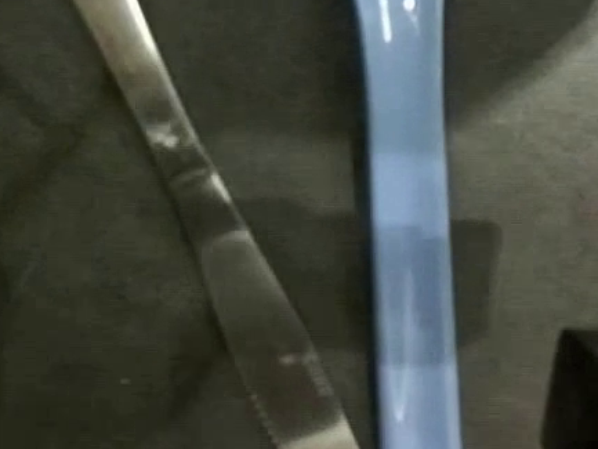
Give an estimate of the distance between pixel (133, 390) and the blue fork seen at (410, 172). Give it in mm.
Around 84 mm.
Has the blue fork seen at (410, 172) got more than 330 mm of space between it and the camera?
Nope.
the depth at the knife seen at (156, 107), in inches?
Around 8.8 in.
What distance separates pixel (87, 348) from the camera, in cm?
Around 24.1 cm.
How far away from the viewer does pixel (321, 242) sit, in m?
Around 0.234 m.
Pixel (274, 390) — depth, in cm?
Around 24.5 cm.
